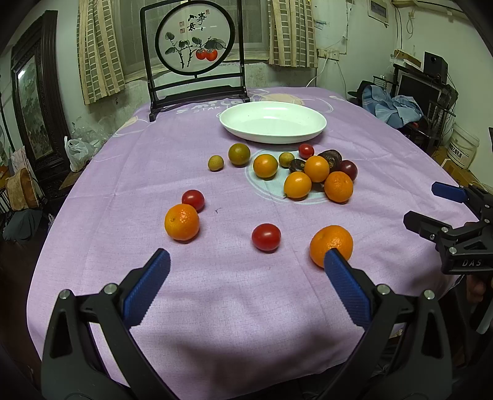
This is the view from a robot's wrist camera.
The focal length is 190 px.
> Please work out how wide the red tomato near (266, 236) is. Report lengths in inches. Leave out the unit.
1.2
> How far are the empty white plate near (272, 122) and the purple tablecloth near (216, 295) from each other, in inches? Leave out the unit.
16.6
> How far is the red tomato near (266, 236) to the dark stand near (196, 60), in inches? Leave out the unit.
25.1
